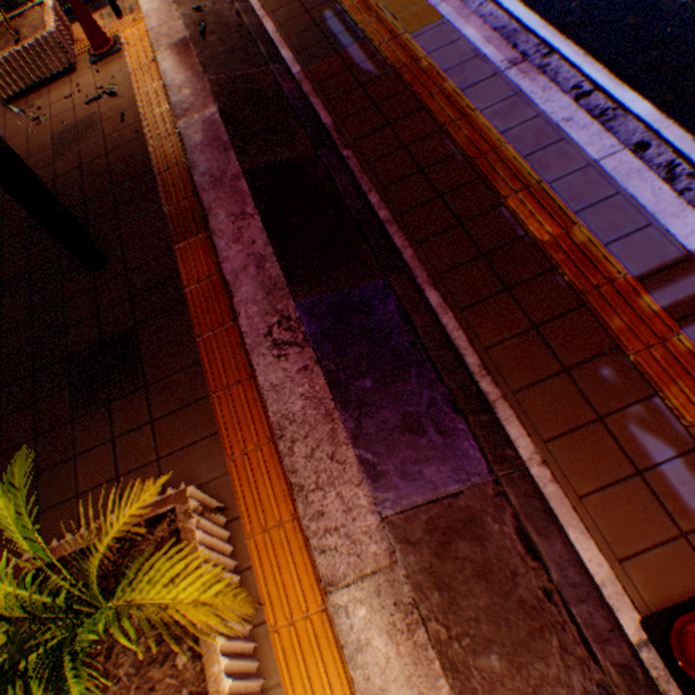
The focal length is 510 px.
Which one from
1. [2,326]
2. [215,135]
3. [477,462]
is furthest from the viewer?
[215,135]

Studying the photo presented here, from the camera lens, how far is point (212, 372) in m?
3.40

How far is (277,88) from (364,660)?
5058 mm

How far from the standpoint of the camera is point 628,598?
90.4 inches

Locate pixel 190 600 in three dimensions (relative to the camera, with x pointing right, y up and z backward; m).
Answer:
(-0.61, -0.98, -1.85)

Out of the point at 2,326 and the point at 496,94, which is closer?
the point at 2,326

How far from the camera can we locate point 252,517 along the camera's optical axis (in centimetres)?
277

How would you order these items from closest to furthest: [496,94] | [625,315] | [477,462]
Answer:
[477,462] < [625,315] < [496,94]

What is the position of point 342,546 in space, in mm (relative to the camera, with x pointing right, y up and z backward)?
(-25, -1028, -2509)

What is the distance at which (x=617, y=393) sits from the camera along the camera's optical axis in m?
2.86

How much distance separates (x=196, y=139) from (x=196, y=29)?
209cm

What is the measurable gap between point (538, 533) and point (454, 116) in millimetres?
3457

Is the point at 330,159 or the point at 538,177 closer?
the point at 538,177

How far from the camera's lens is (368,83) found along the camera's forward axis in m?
5.06

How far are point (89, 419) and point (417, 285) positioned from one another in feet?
8.05

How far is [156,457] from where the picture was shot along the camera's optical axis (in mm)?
3153

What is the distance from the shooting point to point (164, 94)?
5514 millimetres

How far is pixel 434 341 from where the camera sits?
10.8 ft

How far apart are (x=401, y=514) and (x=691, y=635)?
132 centimetres

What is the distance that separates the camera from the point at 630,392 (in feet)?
9.33

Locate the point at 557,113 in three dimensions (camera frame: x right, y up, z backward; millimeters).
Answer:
(1624, 1778, -4199)

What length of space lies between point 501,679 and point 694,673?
2.64 ft

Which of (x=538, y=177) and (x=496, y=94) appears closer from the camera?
(x=538, y=177)
